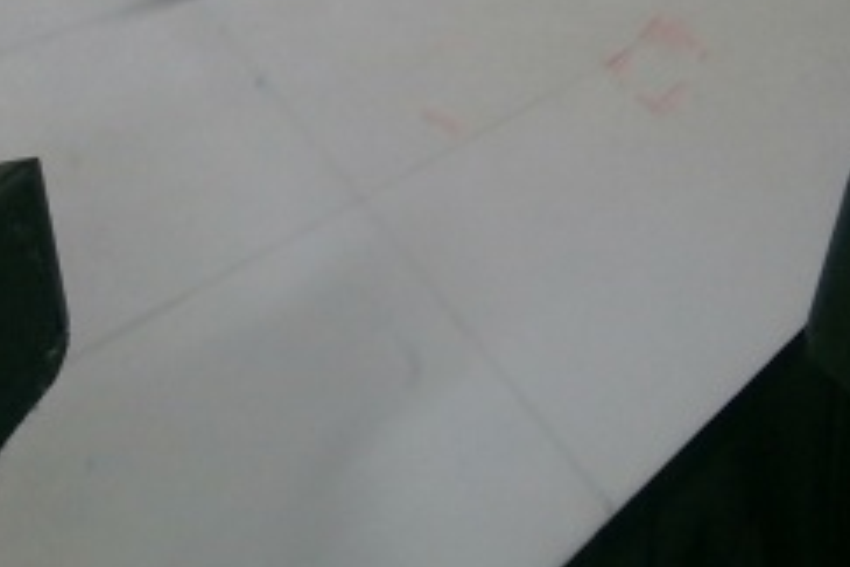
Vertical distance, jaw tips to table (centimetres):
9.1
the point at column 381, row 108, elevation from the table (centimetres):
0.0
